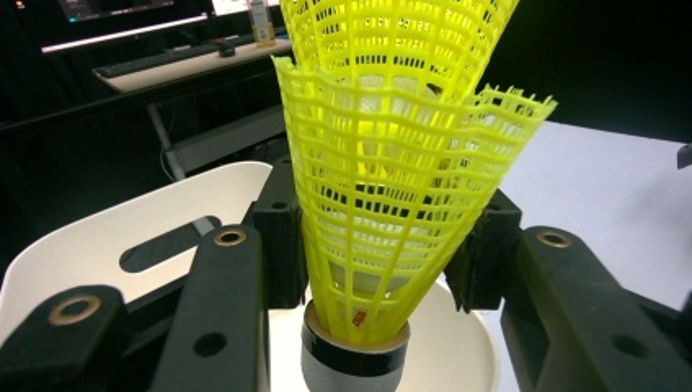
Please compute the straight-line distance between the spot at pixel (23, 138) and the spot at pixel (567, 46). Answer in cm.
130.0 centimeters

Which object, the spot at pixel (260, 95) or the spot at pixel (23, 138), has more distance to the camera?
the spot at pixel (260, 95)

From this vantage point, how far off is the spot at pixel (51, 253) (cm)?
23.7 centimeters

